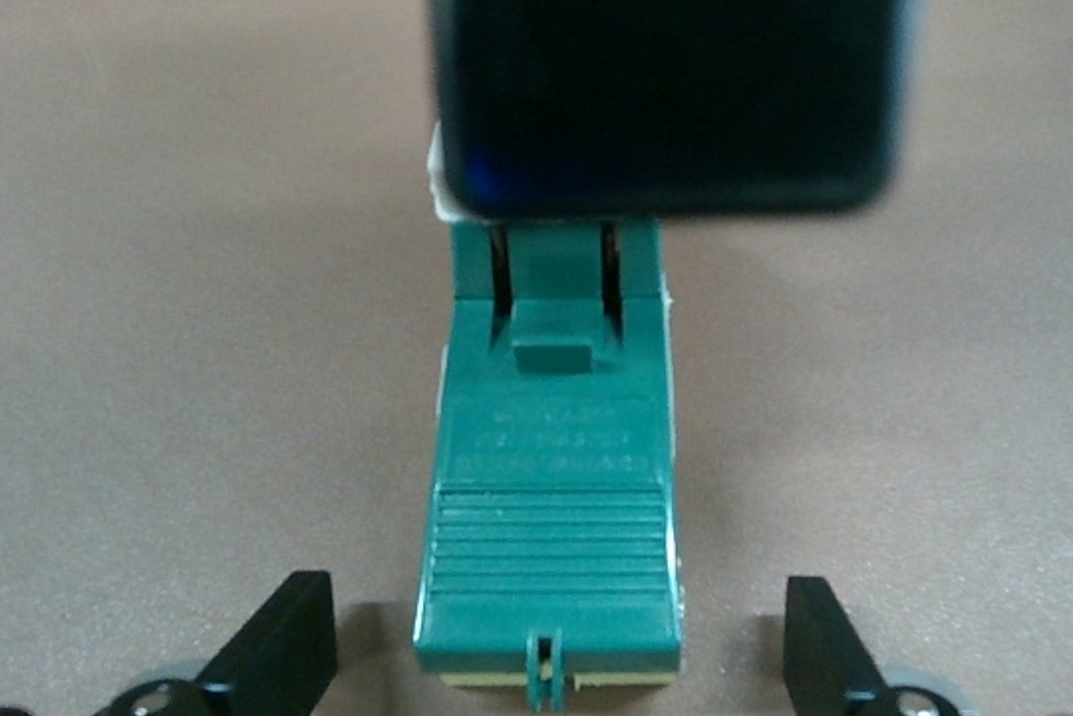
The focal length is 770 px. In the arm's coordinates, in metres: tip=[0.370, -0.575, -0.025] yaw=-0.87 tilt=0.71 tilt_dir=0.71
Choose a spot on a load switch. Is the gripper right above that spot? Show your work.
Load switch: at (551, 502)
Going straight down, the gripper lands at: (557, 622)
Error right in the image ≈ 0.001 m
Error up in the image ≈ 0.008 m
Image right, in the arm's axes = (cos(yaw), sin(yaw)) = (cos(-0.87), sin(-0.87)) = (0.645, -0.764)
Image up, in the arm's axes = (-sin(yaw), cos(yaw)) = (0.764, 0.645)
Move = error right × image right + error up × image up = 0.001 × (0.645, -0.764) + 0.008 × (0.764, 0.645) = (0.007, 0.004) m
Goal = tip + move = (0.370, -0.575) + (0.007, 0.004) = (0.377, -0.571) m
Length of the move = √(0.007² + 0.004²) = 0.008 m
Lined up (within 0.02 m)? 0.008 < 0.02, so yes
